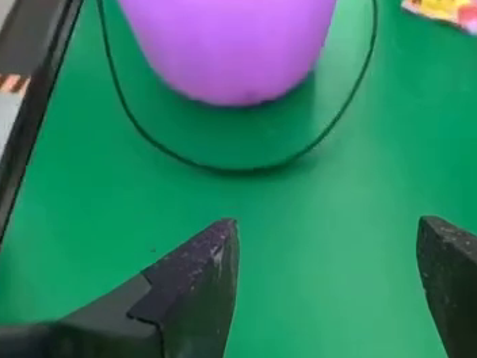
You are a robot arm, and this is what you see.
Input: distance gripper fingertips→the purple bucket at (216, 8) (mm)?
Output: Approximately 171 millimeters.
